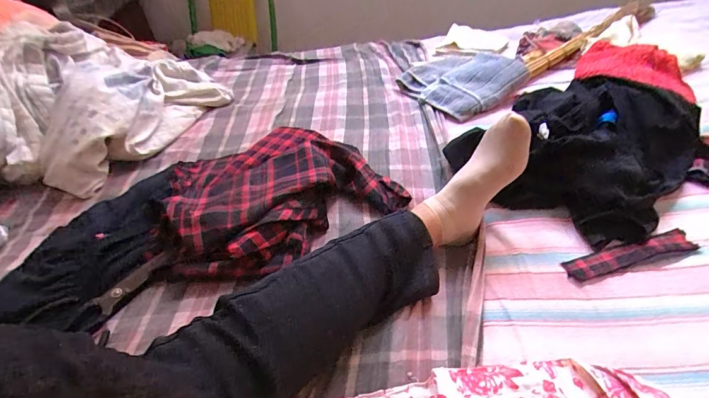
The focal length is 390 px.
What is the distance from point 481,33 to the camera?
1.11 meters

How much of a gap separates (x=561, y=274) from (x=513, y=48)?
2.594 ft

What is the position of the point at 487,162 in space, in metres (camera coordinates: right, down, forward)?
(0.180, -0.049, 0.520)

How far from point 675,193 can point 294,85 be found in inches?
30.69

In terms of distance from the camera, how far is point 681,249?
0.51m

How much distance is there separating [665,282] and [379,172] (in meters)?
0.43

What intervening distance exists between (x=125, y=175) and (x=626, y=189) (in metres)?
0.84

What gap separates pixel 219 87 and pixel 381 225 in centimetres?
57.7

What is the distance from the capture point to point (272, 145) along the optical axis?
68.2 cm

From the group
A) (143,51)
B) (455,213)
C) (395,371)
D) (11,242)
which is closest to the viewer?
(395,371)

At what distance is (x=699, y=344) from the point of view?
0.43m

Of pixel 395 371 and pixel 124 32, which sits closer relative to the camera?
pixel 395 371

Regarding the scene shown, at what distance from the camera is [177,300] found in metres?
0.53

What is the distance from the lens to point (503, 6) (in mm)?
1386

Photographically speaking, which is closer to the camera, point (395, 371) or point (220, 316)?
point (220, 316)

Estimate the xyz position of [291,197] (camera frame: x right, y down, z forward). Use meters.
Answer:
(-0.094, -0.002, 0.572)

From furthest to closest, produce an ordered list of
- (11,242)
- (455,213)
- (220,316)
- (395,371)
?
(11,242), (455,213), (395,371), (220,316)

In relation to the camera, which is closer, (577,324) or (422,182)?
(577,324)

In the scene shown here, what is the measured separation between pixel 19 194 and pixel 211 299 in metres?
0.45

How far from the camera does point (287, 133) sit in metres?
0.70

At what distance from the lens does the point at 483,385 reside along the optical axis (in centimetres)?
41.6

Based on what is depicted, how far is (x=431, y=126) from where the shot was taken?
0.77 m

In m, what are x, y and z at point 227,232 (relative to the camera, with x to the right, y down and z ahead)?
(-0.180, 0.047, 0.548)
